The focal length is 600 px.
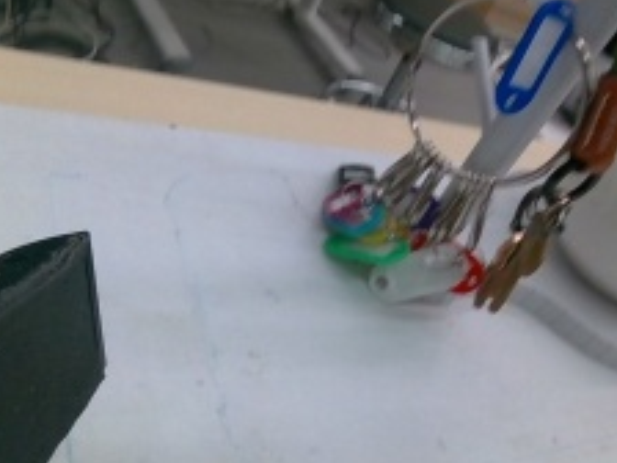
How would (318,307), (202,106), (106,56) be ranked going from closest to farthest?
(318,307), (202,106), (106,56)

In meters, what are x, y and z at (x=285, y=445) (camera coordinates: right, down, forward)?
(-0.009, 0.079, 0.222)

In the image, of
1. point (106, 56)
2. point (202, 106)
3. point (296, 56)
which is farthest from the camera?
point (296, 56)

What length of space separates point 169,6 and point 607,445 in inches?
70.94

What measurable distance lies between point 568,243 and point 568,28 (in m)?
0.154

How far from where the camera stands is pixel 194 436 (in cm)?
21.2

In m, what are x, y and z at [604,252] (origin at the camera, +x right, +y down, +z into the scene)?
(0.162, 0.011, 0.321)

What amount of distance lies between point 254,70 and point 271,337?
1.580m

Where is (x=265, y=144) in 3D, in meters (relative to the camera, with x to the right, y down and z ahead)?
(-0.025, -0.051, 0.351)

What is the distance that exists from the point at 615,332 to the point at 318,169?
0.636ft

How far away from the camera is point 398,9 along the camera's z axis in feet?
3.980

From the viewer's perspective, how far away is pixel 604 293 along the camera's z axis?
0.347m

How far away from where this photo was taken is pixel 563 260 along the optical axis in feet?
1.181

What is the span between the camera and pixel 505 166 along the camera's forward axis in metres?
0.277

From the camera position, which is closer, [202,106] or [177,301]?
[177,301]

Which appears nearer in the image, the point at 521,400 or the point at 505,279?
the point at 505,279

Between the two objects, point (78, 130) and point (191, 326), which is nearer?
point (191, 326)

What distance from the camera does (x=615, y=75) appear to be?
0.707ft

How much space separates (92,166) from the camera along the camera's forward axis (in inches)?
11.22

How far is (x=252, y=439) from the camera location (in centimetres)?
21.9

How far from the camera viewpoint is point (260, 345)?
249 millimetres

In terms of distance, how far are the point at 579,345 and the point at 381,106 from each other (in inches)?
49.45

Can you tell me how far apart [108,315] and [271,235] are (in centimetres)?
9.4
